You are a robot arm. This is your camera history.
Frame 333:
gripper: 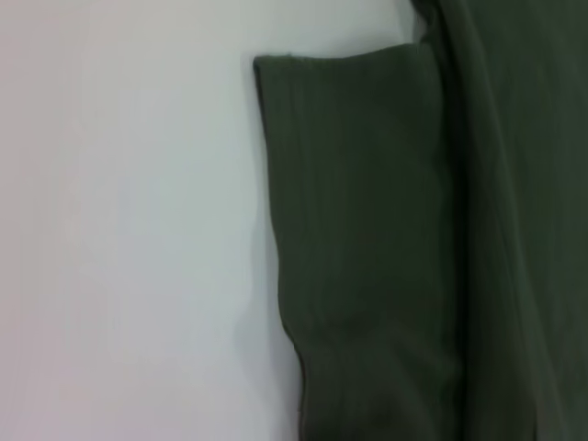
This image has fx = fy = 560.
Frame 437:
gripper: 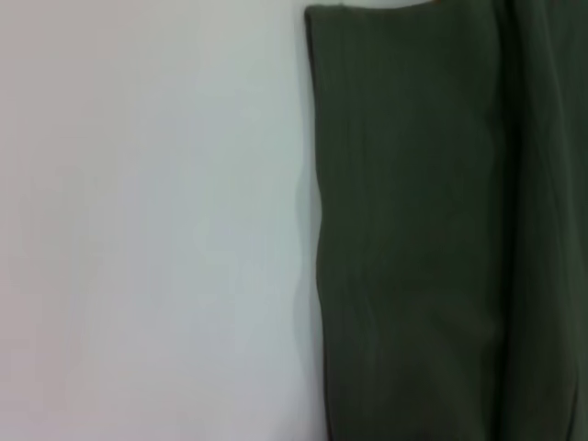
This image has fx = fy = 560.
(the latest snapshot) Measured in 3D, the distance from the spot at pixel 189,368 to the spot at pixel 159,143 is 2.8 inches.
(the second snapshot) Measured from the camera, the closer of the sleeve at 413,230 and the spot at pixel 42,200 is the spot at pixel 42,200.
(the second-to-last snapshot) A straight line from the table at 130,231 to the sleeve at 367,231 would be 3.5 inches long.
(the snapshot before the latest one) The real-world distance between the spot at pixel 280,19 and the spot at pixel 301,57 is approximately 0.7 inches.
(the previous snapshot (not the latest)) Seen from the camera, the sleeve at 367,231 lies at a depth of 8.4 inches.
